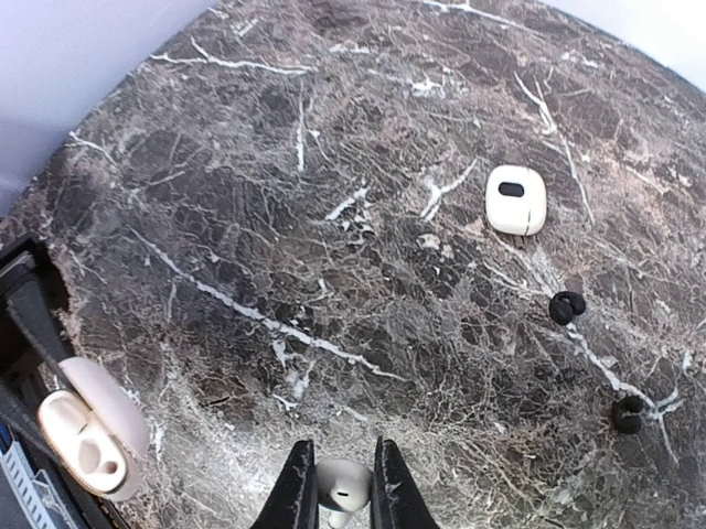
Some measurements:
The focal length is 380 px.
From where the picture was taken, the surface at (477, 55) is about 12.9 inches away.
The surface at (115, 373) sits 10.8 inches from the camera.
A string stretched from the surface at (204, 402) to the surface at (523, 171) would measure 11.3 inches.
